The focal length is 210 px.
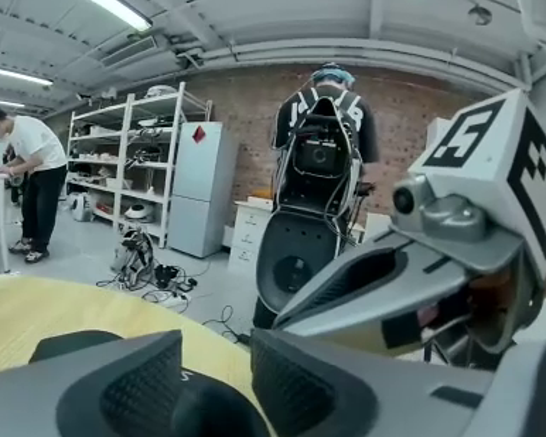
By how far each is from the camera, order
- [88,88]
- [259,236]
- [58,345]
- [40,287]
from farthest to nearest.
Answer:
[88,88]
[259,236]
[40,287]
[58,345]

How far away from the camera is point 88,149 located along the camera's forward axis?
124.17 inches

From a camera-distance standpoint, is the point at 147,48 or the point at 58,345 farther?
the point at 147,48

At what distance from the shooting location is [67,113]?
11.406 feet

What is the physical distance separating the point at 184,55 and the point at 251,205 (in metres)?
2.229

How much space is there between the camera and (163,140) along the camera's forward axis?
2.611m

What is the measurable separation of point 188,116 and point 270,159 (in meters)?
1.388

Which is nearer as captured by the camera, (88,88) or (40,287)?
(40,287)

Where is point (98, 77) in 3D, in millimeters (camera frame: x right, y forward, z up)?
(-3429, 3024, 3091)

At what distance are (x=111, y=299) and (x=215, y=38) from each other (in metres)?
3.252

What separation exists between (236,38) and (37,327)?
3.385 meters

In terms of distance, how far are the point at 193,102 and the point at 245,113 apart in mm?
672

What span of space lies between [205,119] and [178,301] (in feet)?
7.715

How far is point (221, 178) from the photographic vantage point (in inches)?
89.93

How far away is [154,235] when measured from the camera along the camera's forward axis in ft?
7.978

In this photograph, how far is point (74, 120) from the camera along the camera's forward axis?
283.4 centimetres

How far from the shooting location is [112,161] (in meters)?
2.484

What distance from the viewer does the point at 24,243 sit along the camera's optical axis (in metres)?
1.113

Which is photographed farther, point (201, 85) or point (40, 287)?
point (201, 85)

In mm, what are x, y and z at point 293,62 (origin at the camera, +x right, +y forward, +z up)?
(332, 2367, 1905)

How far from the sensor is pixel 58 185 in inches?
48.34

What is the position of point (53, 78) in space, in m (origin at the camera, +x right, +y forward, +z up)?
(-4.422, 2.538, 3.180)

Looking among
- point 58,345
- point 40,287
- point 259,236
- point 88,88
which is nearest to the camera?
point 58,345
